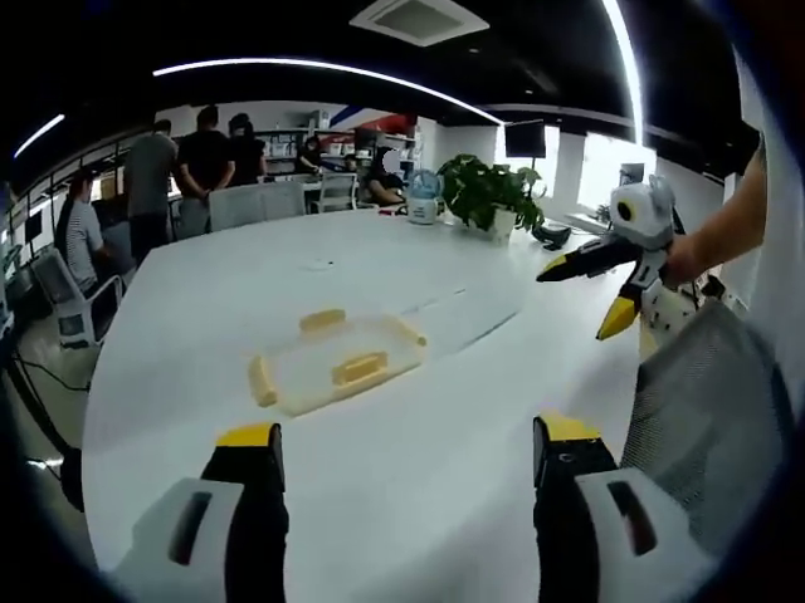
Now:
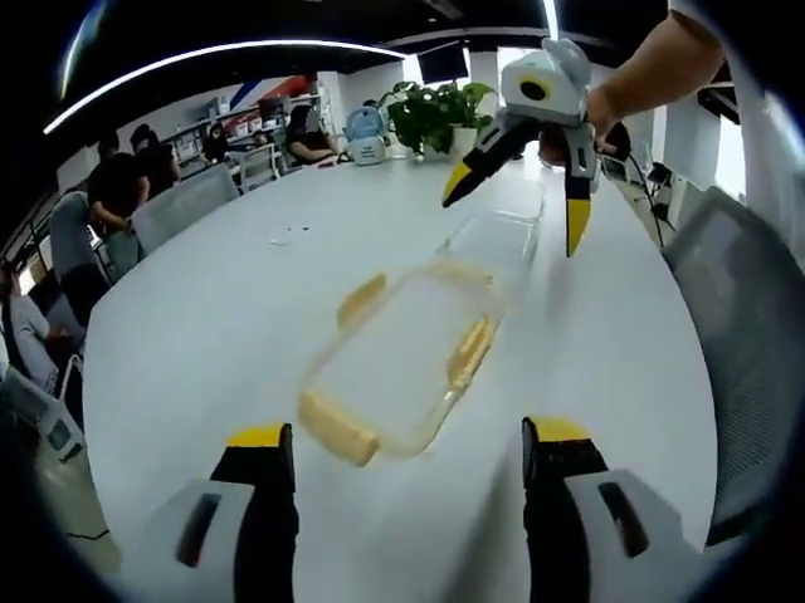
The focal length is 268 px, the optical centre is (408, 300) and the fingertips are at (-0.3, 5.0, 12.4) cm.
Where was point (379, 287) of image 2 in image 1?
[339, 318]
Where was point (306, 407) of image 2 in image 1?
[254, 368]
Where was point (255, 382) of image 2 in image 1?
[238, 347]
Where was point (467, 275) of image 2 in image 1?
[405, 332]
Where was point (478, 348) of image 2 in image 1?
[366, 374]
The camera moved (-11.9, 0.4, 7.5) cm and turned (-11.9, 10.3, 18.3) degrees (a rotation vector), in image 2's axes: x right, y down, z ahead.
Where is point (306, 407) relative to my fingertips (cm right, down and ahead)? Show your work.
Match in image 1: (254, 368)
Lens distortion: too large to triangulate
Depth by eye: about 16.0 cm
Right of the camera: about -6.9 cm
Down from the camera: about 7.2 cm
Offset = (right, down, depth) - fingertips = (-6.9, 7.2, 16.0) - (-0.3, 5.0, 12.4) = (-6.6, 2.2, 3.6) cm
Between the fingers? no
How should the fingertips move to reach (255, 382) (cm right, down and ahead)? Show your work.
Match in image 1: (238, 347)
Lens distortion: too large to triangulate
Depth by eye: about 19.2 cm
Right of the camera: about -12.9 cm
Down from the camera: about 6.9 cm
Offset = (right, down, depth) - fingertips = (-12.9, 6.9, 19.2) - (-0.3, 5.0, 12.4) = (-12.6, 1.9, 6.8) cm
Between the fingers? no
